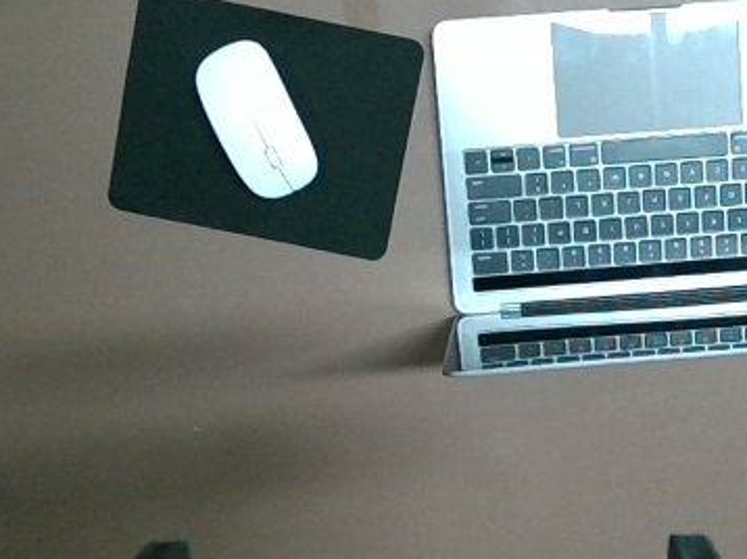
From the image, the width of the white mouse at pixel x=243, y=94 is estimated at 5.5 cm.
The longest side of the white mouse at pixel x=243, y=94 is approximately 11.0 cm.
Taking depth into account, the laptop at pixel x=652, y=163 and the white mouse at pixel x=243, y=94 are 29.2 cm apart.
